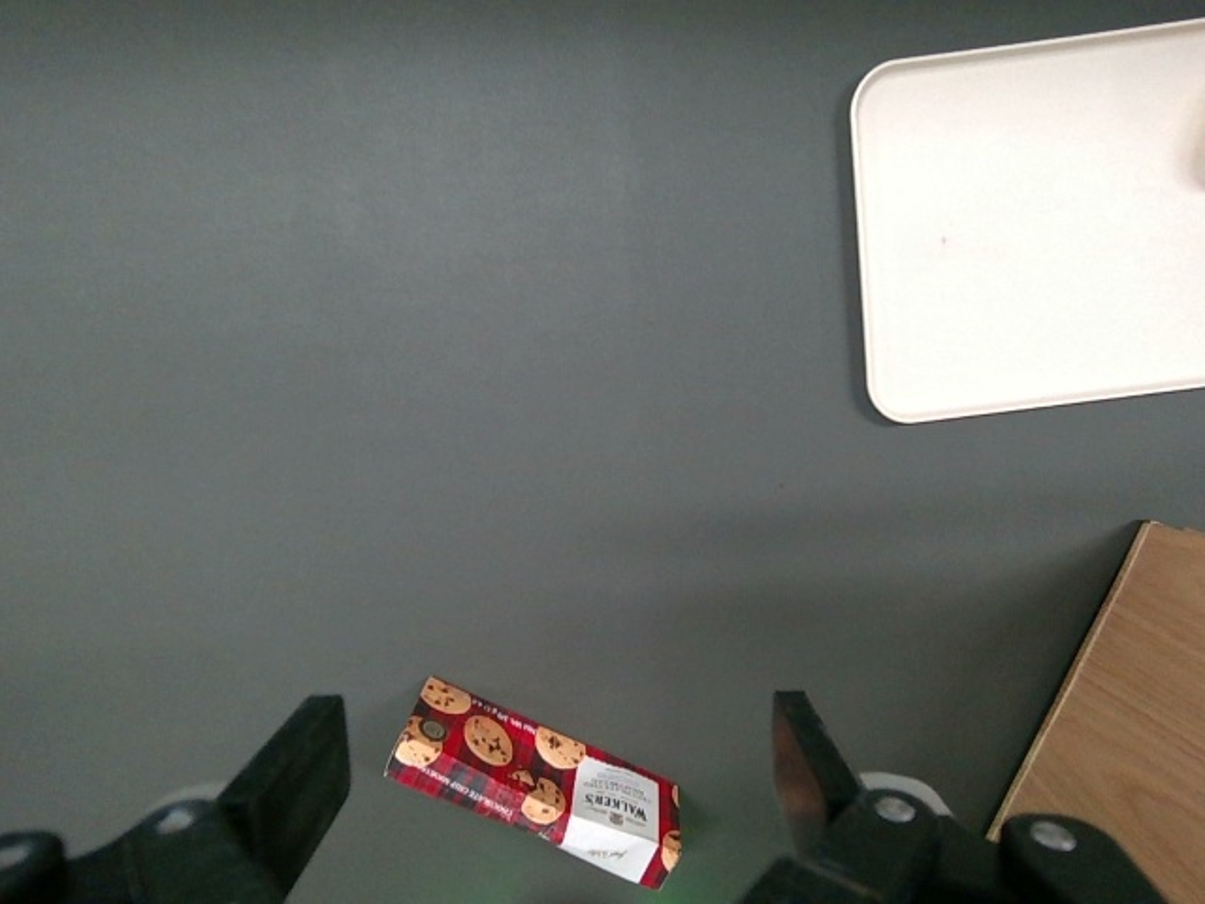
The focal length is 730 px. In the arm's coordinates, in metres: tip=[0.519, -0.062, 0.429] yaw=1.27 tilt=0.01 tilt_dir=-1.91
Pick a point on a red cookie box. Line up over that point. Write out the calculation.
Red cookie box: pixel (465, 752)
Where the gripper would land: (593, 438)
Error right in the picture: about -0.099 m
Error up in the picture: about -0.234 m
Picture right, in the arm's axes = (cos(yaw), sin(yaw)) = (cos(1.27), sin(1.27)) = (0.296, 0.955)
Picture up, in the arm's axes = (-sin(yaw), cos(yaw)) = (-0.955, 0.296)
Move = error right * picture right + error up * picture up = -0.099 * (0.296, 0.955) + (-0.234) * (-0.955, 0.296) = (0.194, -0.164) m
Goal = tip + move = (0.519, -0.062) + (0.194, -0.164) = (0.713, -0.226) m
Length of the move = sqrt(0.194^2 + (-0.164)^2) = 0.254 m
Already lined up (within 0.02 m)? 0.254 >= 0.02, so no
